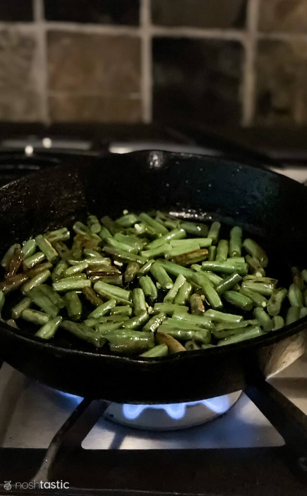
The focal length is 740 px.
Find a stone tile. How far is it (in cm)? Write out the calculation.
Location: (93, 108)
Endpoints: (49, 105), (141, 110)
Apparent size = sqrt((141 - 49)^2 + (110 - 105)^2) = 92 px
Actual size ≈ 10.1 cm
Depth = focal length * actual size / apparent size = 740 * 10.1 / 92 = 81.2 cm
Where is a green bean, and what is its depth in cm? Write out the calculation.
Location: (226, 267)
Endpoints: (202, 265), (248, 269)
Apparent size = sqrt((248 - 202)^2 + (269 - 265)^2) = 46 px
Actual size ≈ 3.7 cm
Depth = focal length * actual size / apparent size = 740 * 3.7 / 46 = 59.5 cm
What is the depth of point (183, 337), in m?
0.508
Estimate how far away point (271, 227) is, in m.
0.638
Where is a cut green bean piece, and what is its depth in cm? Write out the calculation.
Location: (84, 332)
Endpoints: (61, 322), (104, 342)
Apparent size = sqrt((104 - 61)^2 + (342 - 322)^2) = 47 px
Actual size ≈ 3.3 cm
Depth = focal length * actual size / apparent size = 740 * 3.3 / 47 = 52.0 cm
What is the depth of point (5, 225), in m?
0.605
